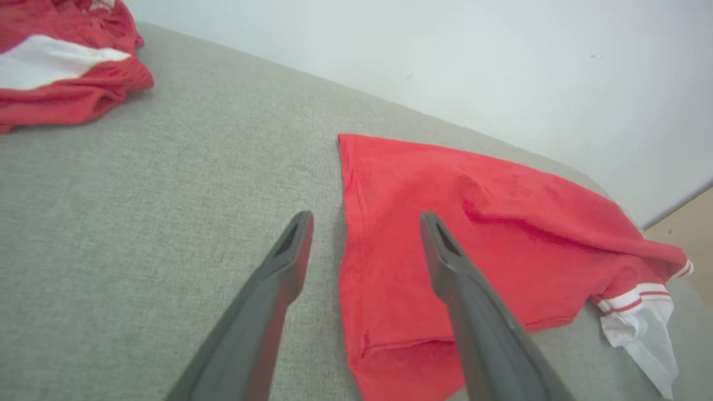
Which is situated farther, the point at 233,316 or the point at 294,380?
the point at 294,380

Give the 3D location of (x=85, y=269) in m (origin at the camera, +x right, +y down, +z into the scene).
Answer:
(-0.145, 0.030, 0.138)

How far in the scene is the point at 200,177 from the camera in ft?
0.636

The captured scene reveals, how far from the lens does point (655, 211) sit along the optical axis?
39.96 inches

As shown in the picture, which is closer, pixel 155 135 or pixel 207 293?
pixel 207 293

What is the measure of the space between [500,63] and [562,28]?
0.448 ft

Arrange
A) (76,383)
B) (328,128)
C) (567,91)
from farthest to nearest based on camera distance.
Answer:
1. (567,91)
2. (328,128)
3. (76,383)

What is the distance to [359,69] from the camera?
0.575 m

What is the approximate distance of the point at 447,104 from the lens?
0.650 metres

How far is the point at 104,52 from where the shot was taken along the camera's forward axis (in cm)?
19.5

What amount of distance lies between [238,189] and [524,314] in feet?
0.765

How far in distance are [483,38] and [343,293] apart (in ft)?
2.047

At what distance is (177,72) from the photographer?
270 millimetres

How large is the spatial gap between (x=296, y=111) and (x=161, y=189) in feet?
0.530

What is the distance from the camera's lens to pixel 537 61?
59.1cm

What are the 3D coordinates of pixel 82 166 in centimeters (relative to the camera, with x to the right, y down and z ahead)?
(-18.0, -3.1, 16.8)

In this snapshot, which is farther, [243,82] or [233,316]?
[243,82]

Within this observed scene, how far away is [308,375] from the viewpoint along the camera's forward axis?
14.9 centimetres

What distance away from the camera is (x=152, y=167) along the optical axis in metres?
0.185

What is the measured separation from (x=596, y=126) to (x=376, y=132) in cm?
76.7

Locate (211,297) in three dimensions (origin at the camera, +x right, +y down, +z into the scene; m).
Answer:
(-0.083, 0.048, 0.152)

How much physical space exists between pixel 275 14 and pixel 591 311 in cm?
65.4

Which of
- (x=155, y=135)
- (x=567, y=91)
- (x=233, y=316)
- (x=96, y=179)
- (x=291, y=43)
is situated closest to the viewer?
(x=233, y=316)
